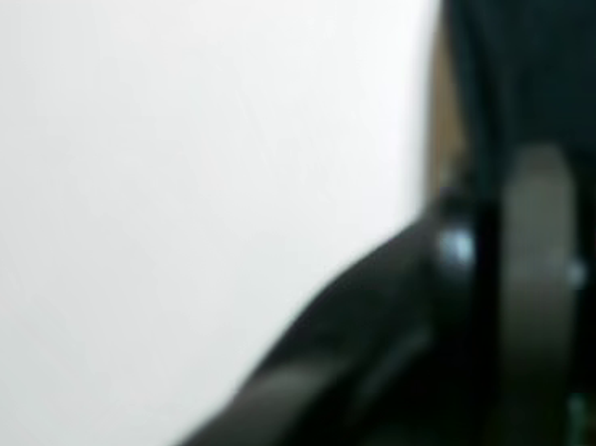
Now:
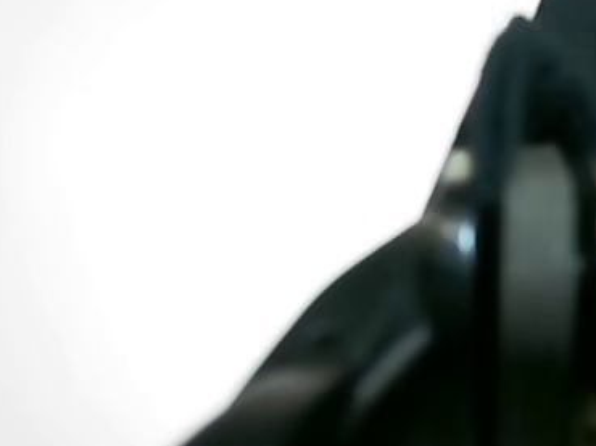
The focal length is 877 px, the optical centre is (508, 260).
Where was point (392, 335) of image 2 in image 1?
on the gripper
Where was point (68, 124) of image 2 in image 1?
out of view
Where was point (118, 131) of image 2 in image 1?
out of view
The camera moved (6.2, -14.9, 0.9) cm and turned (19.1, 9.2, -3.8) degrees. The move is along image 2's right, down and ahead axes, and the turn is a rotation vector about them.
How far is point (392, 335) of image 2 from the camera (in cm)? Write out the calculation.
In image 1: it moves with the camera, so can't triangulate
Depth by eye ≈ 8.8 cm
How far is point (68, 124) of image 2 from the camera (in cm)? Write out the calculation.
In image 1: out of view, so can't triangulate
Depth by eye ≈ 22.8 cm
